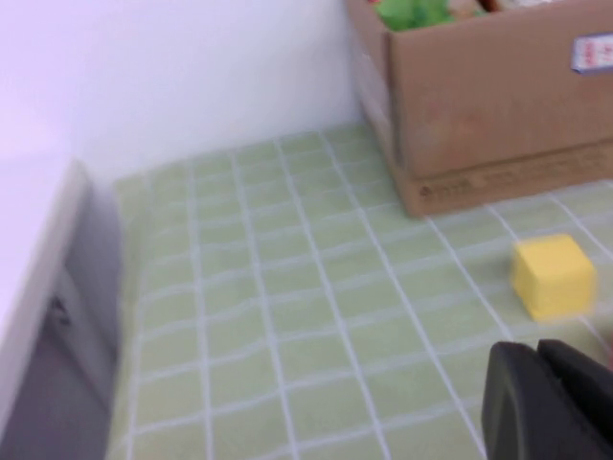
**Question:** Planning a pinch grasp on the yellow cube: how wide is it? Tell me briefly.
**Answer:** It measures about 5.2 centimetres.

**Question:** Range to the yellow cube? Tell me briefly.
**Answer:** That's 34.4 centimetres.

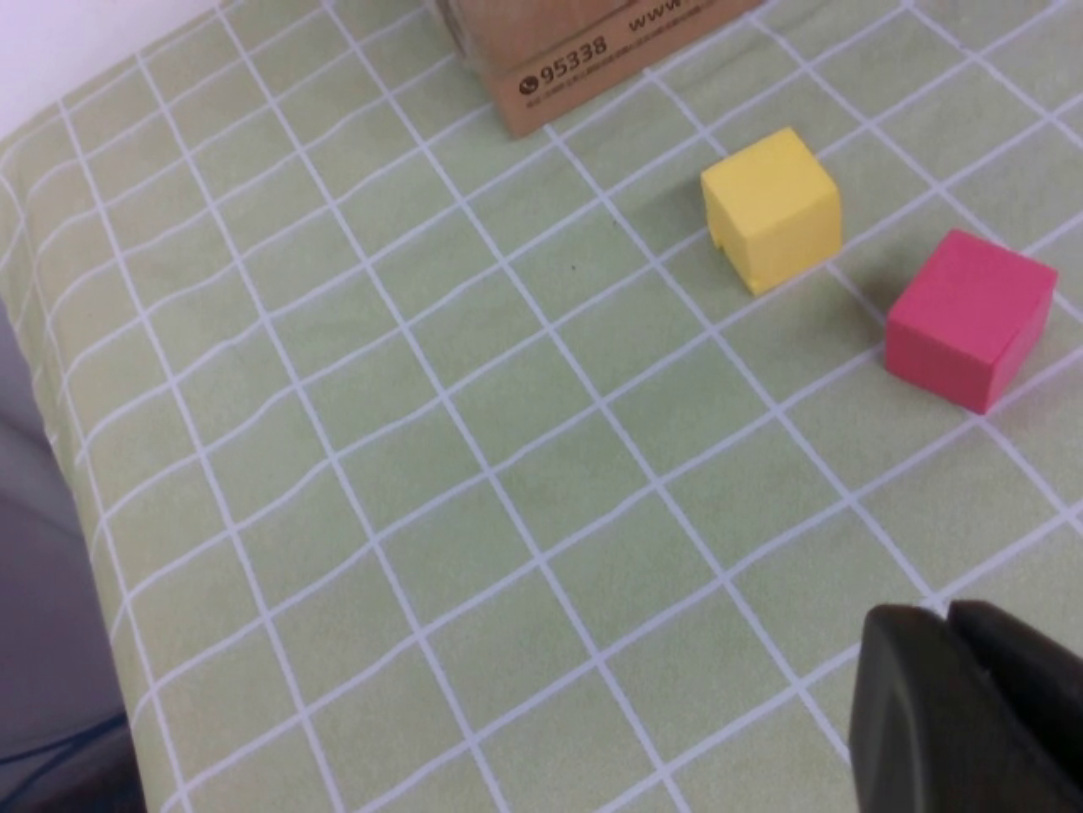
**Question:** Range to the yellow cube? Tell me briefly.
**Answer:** That's 34.2 centimetres.

